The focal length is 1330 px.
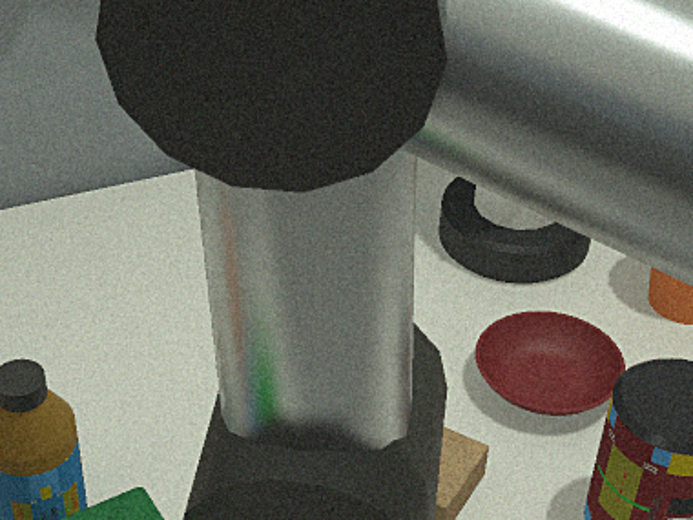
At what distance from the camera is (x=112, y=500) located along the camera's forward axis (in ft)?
2.55

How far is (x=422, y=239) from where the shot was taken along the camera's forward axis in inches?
40.85

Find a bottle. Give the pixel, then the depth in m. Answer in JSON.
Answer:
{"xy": [30, 451], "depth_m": 0.729}

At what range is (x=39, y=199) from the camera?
106.6 cm

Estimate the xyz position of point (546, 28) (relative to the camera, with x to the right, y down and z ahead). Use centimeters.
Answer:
(5.8, -6.8, 40.5)

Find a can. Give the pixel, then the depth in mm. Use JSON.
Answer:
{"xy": [666, 464], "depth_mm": 743}

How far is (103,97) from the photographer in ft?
3.38

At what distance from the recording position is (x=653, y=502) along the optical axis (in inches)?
30.06

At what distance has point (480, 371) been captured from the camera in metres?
0.90

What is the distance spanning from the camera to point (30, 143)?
103.0 centimetres

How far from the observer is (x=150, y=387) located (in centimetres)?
90.2
